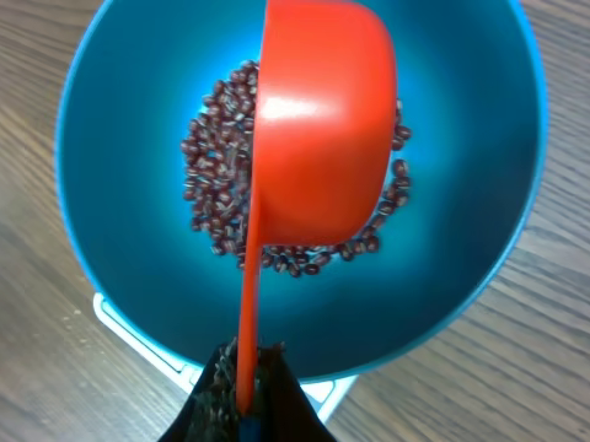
(1) Distance from camera to the spot at pixel (x=164, y=362): does it exceed 6.3 inches? Yes or no?
Solution: Yes
(2) Estimate how far from the lens the spot at pixel (x=33, y=166) is.
Solution: Around 10.6 inches
(3) Determine whether the spot at pixel (x=137, y=20) is positioned at a distance of less than 3 inches from the camera. Yes or no?
Solution: No
(4) Check whether the distance from the camera to the spot at pixel (x=455, y=26) is below 9 inches. Yes or no?
Solution: Yes
(5) From the camera, how far is the spot at pixel (x=307, y=46)?
Solution: Around 3.8 inches
